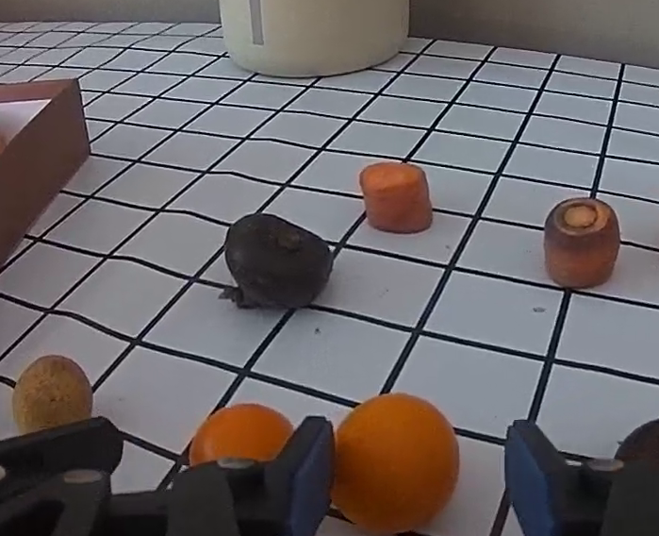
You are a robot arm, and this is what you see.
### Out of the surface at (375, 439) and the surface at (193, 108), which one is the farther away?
The surface at (193, 108).

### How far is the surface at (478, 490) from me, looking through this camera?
18.7 cm.

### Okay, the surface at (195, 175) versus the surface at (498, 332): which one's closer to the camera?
The surface at (498, 332).

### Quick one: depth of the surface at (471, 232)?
29.4 cm.

